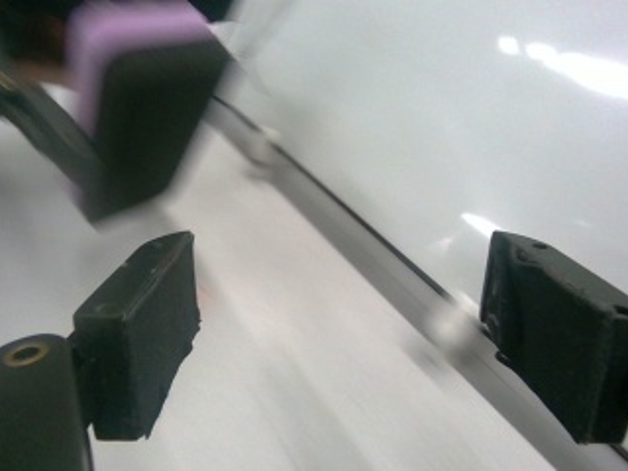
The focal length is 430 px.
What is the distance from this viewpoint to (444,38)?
20.2cm

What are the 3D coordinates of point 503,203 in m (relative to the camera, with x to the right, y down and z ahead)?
(0.076, -0.013, 0.172)

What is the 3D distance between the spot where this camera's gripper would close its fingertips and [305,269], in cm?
12.4

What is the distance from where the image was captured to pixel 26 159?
0.328m

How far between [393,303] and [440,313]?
40mm

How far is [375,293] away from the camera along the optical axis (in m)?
0.221

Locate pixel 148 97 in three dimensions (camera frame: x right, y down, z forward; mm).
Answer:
(-55, -46, 139)

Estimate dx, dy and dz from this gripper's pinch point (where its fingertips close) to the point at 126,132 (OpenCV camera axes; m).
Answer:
(-0.071, -0.042, 0.034)

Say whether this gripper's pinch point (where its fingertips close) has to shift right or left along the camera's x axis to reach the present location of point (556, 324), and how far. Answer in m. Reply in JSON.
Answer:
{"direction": "right", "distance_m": 0.037}

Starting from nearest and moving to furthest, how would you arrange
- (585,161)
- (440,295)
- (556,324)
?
(556,324)
(585,161)
(440,295)

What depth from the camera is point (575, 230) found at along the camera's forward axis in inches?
6.08

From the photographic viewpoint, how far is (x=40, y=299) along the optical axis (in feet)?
0.751

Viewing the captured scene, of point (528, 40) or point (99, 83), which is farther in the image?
point (528, 40)

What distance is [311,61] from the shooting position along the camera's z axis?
266 millimetres

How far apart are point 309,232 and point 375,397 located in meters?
0.106

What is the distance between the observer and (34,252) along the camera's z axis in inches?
10.05

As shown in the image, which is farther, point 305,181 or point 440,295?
point 305,181

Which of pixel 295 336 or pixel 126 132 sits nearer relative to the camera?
pixel 126 132

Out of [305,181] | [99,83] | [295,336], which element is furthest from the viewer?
[305,181]

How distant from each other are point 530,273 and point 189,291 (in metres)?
0.068

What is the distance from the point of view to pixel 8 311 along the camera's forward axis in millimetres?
224

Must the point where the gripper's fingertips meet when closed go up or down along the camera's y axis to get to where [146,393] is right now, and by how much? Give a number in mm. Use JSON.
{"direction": "down", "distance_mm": 20}

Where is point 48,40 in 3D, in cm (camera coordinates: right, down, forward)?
(-13.5, -9.9, 21.1)

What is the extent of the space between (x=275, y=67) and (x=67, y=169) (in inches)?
6.66

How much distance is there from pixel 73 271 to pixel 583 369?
25.2 cm

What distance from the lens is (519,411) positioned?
17.6 centimetres

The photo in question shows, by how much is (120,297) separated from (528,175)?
0.155m
